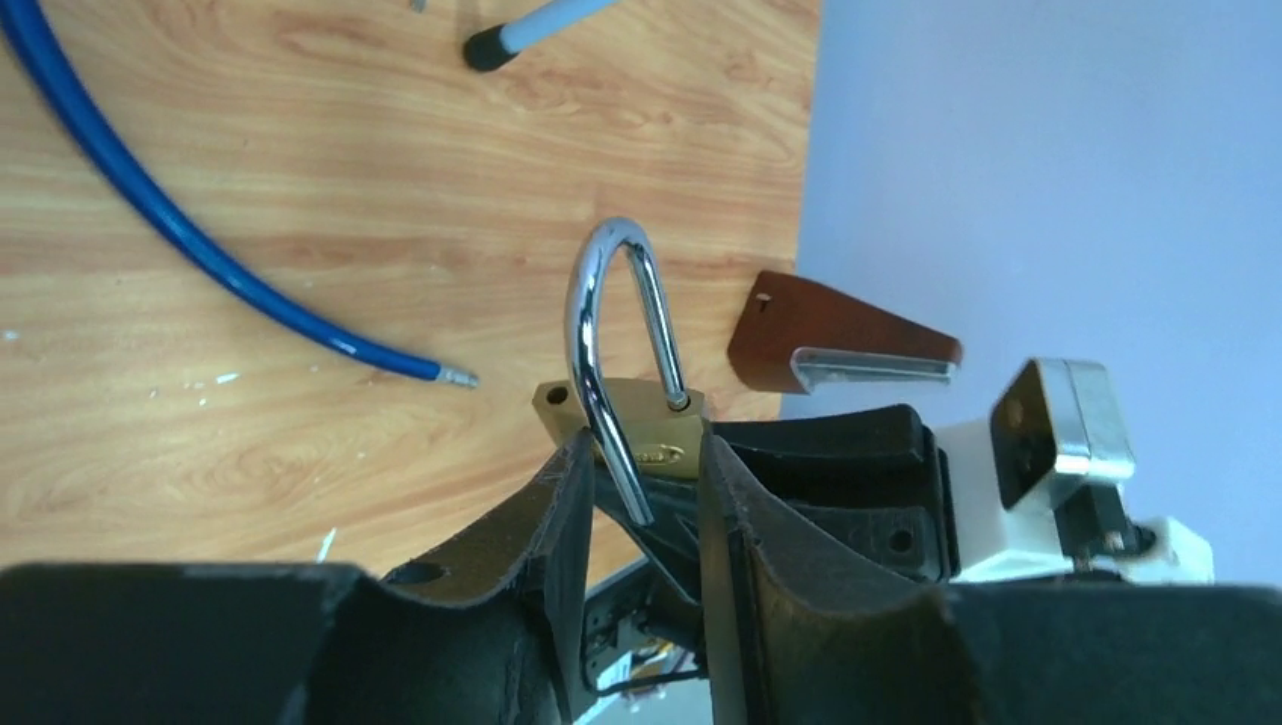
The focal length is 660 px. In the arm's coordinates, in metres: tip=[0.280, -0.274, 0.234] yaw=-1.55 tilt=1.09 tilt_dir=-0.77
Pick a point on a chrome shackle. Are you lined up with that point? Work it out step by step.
Chrome shackle: pixel (616, 456)
Spot straight below the gripper: (225, 337)
Offset right in the image ≈ 0.011 m
Offset up in the image ≈ -0.010 m
Image right, in the arm's axes = (cos(yaw), sin(yaw)) = (cos(-1.55), sin(-1.55)) = (0.021, -1.000)
Image up, in the arm's axes = (-sin(yaw), cos(yaw)) = (1.000, 0.021)
Move = offset right × image right + offset up × image up = 0.011 × (0.021, -1.000) + (-0.010) × (1.000, 0.021) = (-0.010, -0.011) m
Target = tip + move = (0.280, -0.274) + (-0.010, -0.011) = (0.270, -0.285) m
Length of the move = √((-0.010)² + (-0.011)²) = 0.015 m
Lined up (within 0.02 m)? 0.015 < 0.02, so yes
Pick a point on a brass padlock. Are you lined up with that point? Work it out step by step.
Brass padlock: pixel (661, 429)
Spot straight below the gripper: (225, 337)
Offset right in the image ≈ 0.046 m
Offset up in the image ≈ -0.013 m
Image right, in the arm's axes = (cos(yaw), sin(yaw)) = (cos(-1.55), sin(-1.55)) = (0.021, -1.000)
Image up, in the arm's axes = (-sin(yaw), cos(yaw)) = (1.000, 0.021)
Move = offset right × image right + offset up × image up = 0.046 × (0.021, -1.000) + (-0.013) × (1.000, 0.021) = (-0.012, -0.046) m
Target = tip + move = (0.280, -0.274) + (-0.012, -0.046) = (0.268, -0.320) m
Length of the move = √((-0.012)² + (-0.046)²) = 0.048 m
Lined up (within 0.02 m)? 0.048 ≥ 0.02, so no
